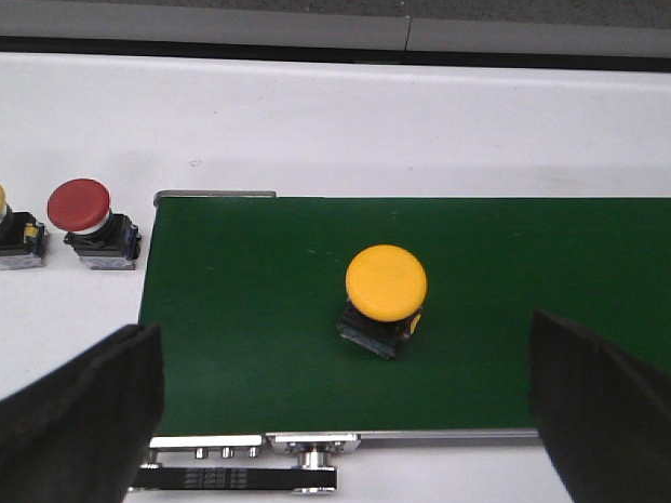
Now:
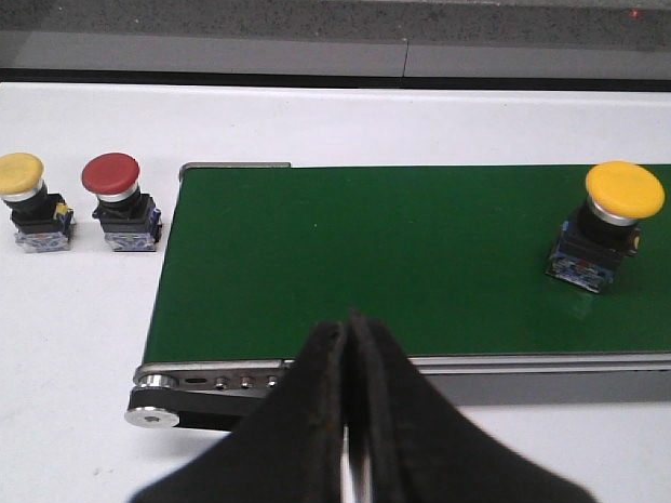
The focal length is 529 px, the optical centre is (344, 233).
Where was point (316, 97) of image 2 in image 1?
[307, 76]
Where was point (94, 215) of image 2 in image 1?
[66, 241]
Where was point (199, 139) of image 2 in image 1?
[178, 129]
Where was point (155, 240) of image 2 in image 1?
[133, 259]
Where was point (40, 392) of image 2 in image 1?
hidden
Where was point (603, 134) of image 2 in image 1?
[619, 129]
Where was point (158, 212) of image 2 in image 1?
[135, 228]
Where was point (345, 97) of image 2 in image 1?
[339, 76]
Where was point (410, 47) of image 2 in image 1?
[413, 22]
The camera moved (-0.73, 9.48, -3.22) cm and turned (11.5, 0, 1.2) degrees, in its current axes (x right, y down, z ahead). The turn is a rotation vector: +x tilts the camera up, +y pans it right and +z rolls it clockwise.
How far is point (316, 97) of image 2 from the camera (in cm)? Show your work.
In image 1: (307, 76)
Lens distortion: small
Corrected for the turn = (307, 76) rotated by (-11.5, 0, -1.2) degrees = (306, 187)
Disparity in y = 187 − 97 = 90 px
Pixels from centre = 187 − 233 = -46 px
Depth = (focal length × move down − pixels from centre × move ahead) ÷ disparity = (529 × 9.48 − (-46) × (-3.22)) ÷ 90 = (5014.92 − 148.12) ÷ 90 = 4866.8 ÷ 90 = 54.1 cm
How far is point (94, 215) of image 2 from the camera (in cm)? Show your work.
In image 1: (66, 241)
Lens distortion: small
Corrected for the turn = (66, 241) rotated by (-11.5, 0, -1.2) degrees = (60, 355)
Disparity in y = 355 − 215 = 140 px
Pixels from centre = 355 − 233 = 122 px
Depth = (focal length × move down − pixels from centre × move ahead) ÷ disparity = (529 × 9.48 − 122 × (-3.22)) ÷ 140 = (5014.92 − (-392.84)) ÷ 140 = 5407.76 ÷ 140 = 38.6 cm
